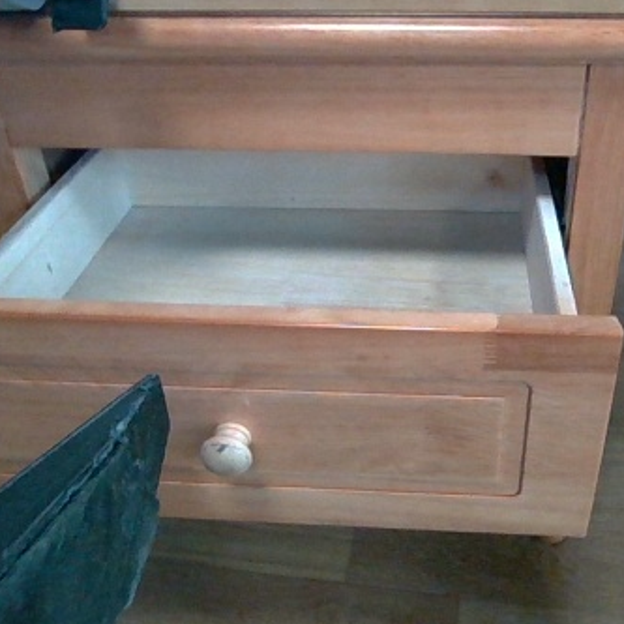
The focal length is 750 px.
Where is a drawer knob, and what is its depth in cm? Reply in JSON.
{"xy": [225, 452], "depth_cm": 35.7}
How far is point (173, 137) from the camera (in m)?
0.481
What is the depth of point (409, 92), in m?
0.453
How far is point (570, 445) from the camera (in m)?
0.365
